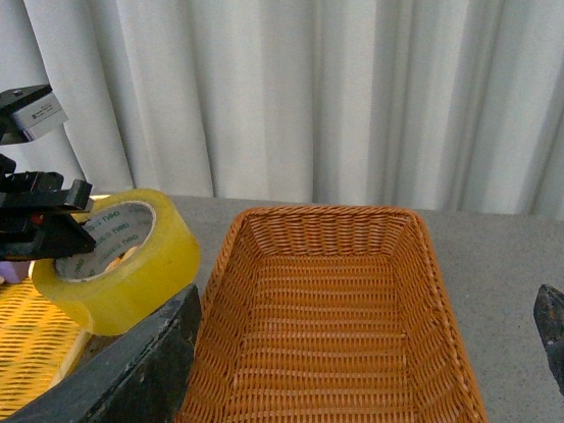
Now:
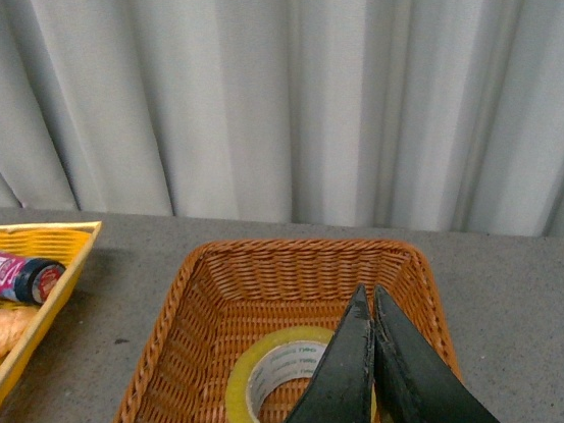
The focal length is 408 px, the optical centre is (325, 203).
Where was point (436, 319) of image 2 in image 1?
[429, 259]
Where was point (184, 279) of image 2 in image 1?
[234, 232]
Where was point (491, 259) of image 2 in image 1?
[478, 230]
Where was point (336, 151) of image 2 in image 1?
[350, 140]
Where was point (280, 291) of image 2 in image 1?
[307, 247]
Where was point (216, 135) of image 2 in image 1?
[254, 127]
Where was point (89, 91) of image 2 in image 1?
[156, 91]
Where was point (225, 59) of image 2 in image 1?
[265, 66]
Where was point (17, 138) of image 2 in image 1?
[94, 130]
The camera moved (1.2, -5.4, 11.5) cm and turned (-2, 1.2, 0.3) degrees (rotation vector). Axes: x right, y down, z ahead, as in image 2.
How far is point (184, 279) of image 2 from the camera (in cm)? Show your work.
Match in image 1: (234, 232)
Lens distortion: small
Without the rotation = (234, 232) rotated by (2, -1.2, -0.3) degrees = (225, 218)
Parallax in y = 218 - 279 = -61 px
Pixels from centre = 218 - 203 = 15 px
Depth = (focal length · move down - pixels from centre · move ahead) / parallax = (408 · (-5.4) - 15 · 11.5) / (-61) = (-2203.2 - 172.5) / (-61) = -2375.7 / (-61) = 38.9 cm
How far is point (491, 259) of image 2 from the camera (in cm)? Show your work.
Match in image 1: (478, 230)
Lens distortion: small
Without the rotation = (478, 230) rotated by (2, -1.2, -0.3) degrees = (468, 215)
Parallax in y = 215 - 259 = -44 px
Pixels from centre = 215 - 203 = 12 px
Depth = (focal length · move down - pixels from centre · move ahead) / parallax = (408 · (-5.4) - 12 · 11.5) / (-44) = (-2203.2 - 138) / (-44) = -2341.2 / (-44) = 53.2 cm
